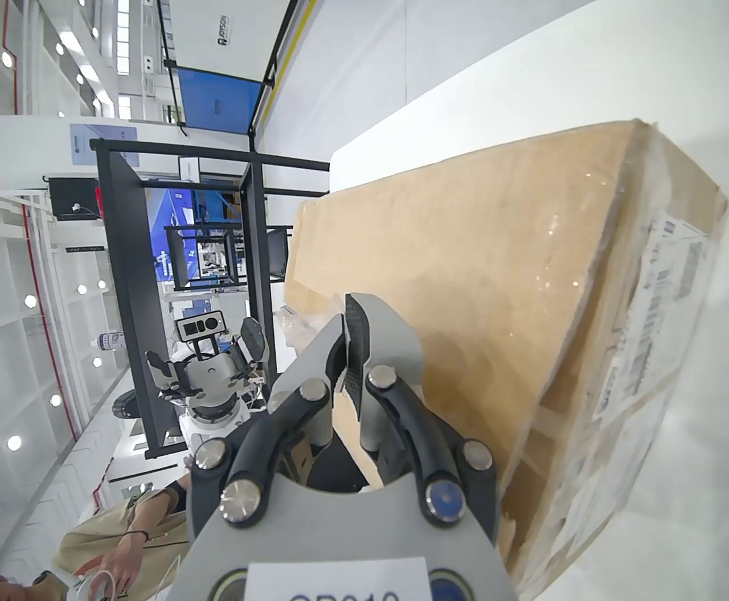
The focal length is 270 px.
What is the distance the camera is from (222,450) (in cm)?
6.7

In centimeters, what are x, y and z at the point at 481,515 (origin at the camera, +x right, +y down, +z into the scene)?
(2.8, 4.8, 6.1)

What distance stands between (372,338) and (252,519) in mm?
53

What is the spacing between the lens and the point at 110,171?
0.545m

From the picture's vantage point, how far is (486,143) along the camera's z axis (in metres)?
0.273

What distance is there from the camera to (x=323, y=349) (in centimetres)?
9.5

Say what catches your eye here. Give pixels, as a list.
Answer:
- shipping label (655, 320)
- box (483, 275)

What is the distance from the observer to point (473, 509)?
0.061 metres

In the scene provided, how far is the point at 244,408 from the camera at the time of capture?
45.2 centimetres

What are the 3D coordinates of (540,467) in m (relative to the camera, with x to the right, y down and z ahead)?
(0.066, 0.061, 0.098)

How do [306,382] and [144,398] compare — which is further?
[144,398]

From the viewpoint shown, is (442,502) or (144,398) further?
(144,398)

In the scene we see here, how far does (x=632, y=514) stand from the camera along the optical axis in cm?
19.4

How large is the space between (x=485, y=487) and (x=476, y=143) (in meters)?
0.319

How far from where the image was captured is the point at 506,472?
10.4 centimetres

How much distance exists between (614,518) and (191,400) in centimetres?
44.1

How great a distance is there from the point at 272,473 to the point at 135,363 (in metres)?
0.791
